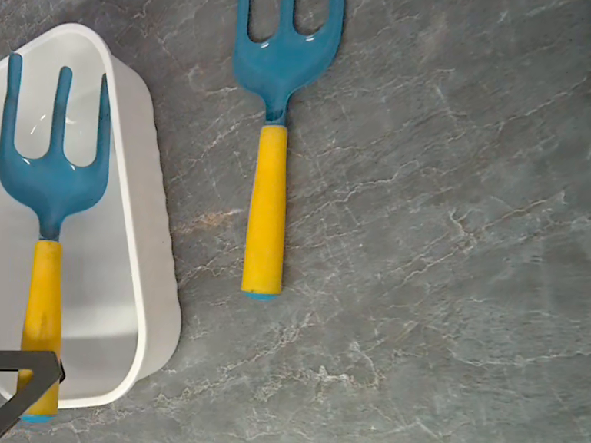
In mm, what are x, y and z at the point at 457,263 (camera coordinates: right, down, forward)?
(83, 24, 314)

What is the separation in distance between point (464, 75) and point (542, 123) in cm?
4.5

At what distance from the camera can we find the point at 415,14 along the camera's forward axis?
335 millimetres

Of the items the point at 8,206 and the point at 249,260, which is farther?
the point at 8,206

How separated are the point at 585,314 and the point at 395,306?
0.086 meters

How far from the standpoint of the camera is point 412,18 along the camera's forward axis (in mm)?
335

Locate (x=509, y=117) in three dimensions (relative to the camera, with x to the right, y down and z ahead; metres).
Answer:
(0.104, -0.047, 0.315)

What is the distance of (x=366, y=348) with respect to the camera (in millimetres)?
324

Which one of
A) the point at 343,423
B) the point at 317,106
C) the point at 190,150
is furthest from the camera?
the point at 190,150

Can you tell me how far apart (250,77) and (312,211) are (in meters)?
0.093

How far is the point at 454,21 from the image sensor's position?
32.8 centimetres

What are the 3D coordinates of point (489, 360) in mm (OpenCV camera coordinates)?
(98, 71, 304)

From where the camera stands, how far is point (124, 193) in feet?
1.002

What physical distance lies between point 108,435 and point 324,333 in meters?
0.193

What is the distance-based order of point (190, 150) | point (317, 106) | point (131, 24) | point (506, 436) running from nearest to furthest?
point (506, 436)
point (317, 106)
point (190, 150)
point (131, 24)

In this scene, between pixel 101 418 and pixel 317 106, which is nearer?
pixel 317 106

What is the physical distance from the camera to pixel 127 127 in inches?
12.81

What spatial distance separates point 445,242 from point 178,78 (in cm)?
20.9

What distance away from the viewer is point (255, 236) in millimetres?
329

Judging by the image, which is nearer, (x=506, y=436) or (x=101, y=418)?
(x=506, y=436)

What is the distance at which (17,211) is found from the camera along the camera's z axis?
39.4cm

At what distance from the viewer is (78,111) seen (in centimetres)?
39.8

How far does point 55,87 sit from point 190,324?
191 mm
